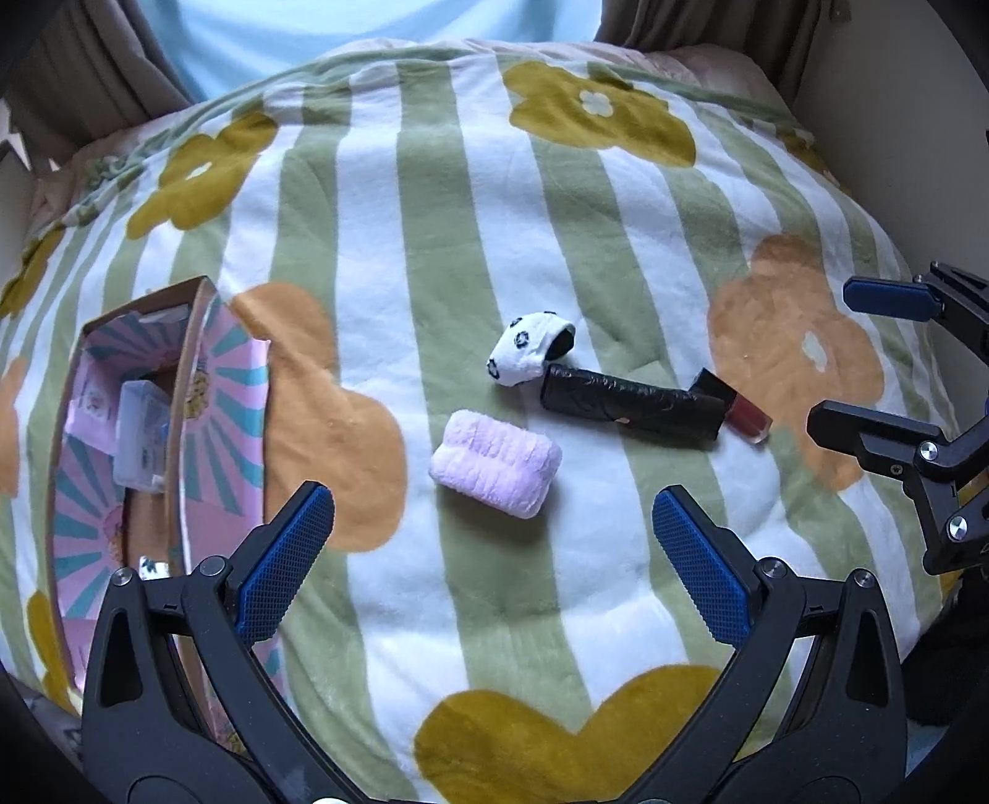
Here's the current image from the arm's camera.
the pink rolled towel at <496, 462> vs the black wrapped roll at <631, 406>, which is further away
That would be the black wrapped roll.
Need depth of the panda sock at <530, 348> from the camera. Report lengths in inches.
Its depth is about 9 in.
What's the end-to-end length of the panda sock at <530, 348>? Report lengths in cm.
Probably 6 cm.
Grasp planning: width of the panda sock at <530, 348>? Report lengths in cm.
I'd say 4 cm.
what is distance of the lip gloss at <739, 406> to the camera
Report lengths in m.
The lip gloss at <739, 406> sits about 0.25 m away.
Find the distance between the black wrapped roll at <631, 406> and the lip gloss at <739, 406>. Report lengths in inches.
~4 in
